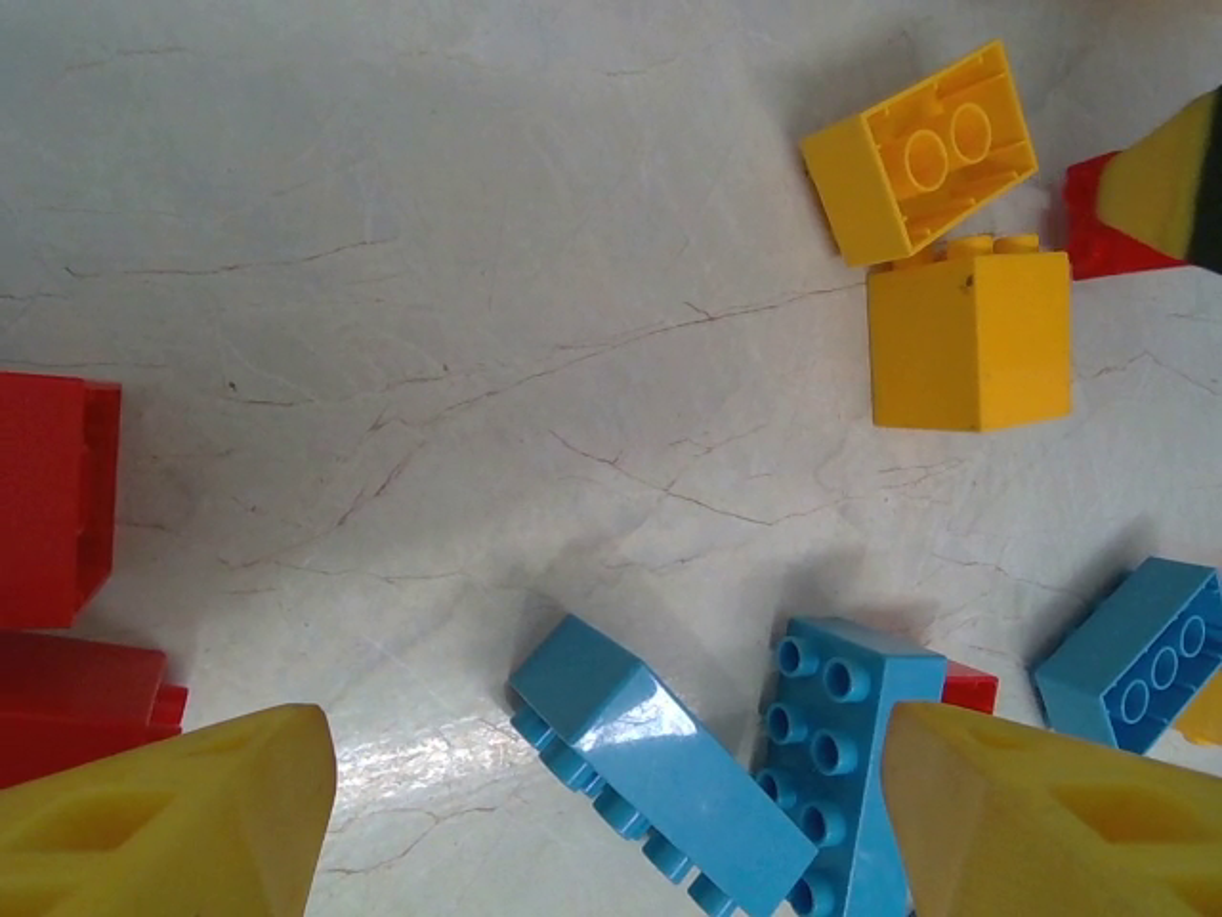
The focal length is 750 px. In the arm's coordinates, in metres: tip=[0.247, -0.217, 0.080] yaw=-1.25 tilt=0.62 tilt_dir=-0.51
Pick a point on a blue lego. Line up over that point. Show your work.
Blue lego: pixel (608, 726)
Where the gripper would land: (456, 627)
Gap right in the image ≈ 0.017 m
Gap up in the image ≈ -0.012 m
Image right, in the arm's axes = (cos(yaw), sin(yaw)) = (cos(-1.25), sin(-1.25)) = (0.315, -0.949)
Image up, in the arm's axes = (-sin(yaw), cos(yaw)) = (0.949, 0.315)
Move = gap right · image right + gap up · image up = 0.017 · (0.315, -0.949) + (-0.012) · (0.949, 0.315) = (-0.006, -0.020) m
Target = tip + move = (0.247, -0.217) + (-0.006, -0.020) = (0.241, -0.237) m
Length of the move = √((-0.006)² + (-0.020)²) = 0.021 m
Lined up to begin with (within 0.02 m)? 0.021 ≥ 0.02, so no
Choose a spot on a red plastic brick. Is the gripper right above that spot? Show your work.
Red plastic brick: pixel (58, 421)
Where the gripper would land: (456, 627)
Gap right in the image ≈ -0.058 m
Gap up in the image ≈ 0.040 m
Image right, in the arm's axes = (cos(yaw), sin(yaw)) = (cos(-1.25), sin(-1.25)) = (0.315, -0.949)
Image up, in the arm's axes = (-sin(yaw), cos(yaw)) = (0.949, 0.315)
Move = gap right · image right + gap up · image up = -0.058 · (0.315, -0.949) + 0.040 · (0.949, 0.315) = (0.020, 0.068) m
Target = tip + move = (0.247, -0.217) + (0.020, 0.068) = (0.267, -0.149) m
Length of the move = √(0.020² + 0.068²) = 0.071 m
Lined up (within 0.02 m)? 0.071 ≥ 0.02, so no
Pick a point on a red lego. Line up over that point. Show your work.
Red lego: pixel (83, 702)
Where the gripper would land: (456, 627)
Gap right in the image ≈ -0.059 m
Gap up in the image ≈ 0.002 m
Image right, in the arm's axes = (cos(yaw), sin(yaw)) = (cos(-1.25), sin(-1.25)) = (0.315, -0.949)
Image up, in the arm's axes = (-sin(yaw), cos(yaw)) = (0.949, 0.315)
Move = gap right · image right + gap up · image up = -0.059 · (0.315, -0.949) + 0.002 · (0.949, 0.315) = (-0.017, 0.057) m
Target = tip + move = (0.247, -0.217) + (-0.017, 0.057) = (0.230, -0.160) m
Length of the move = √((-0.017)² + 0.057²) = 0.059 m
Lined up to begin with (within 0.02 m)? 0.059 ≥ 0.02, so no
